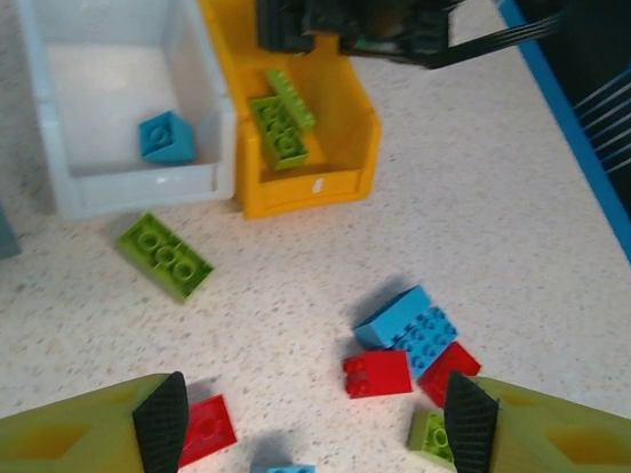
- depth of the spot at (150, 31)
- 0.378m
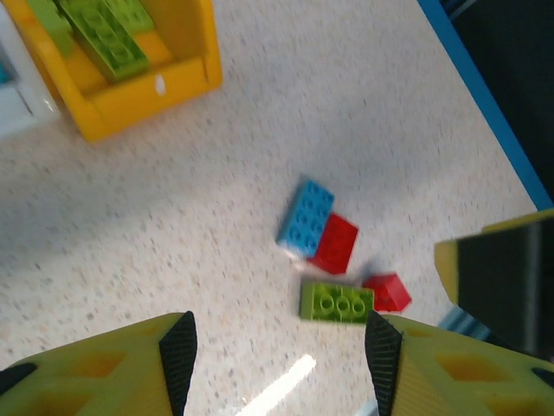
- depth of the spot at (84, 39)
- 0.253m
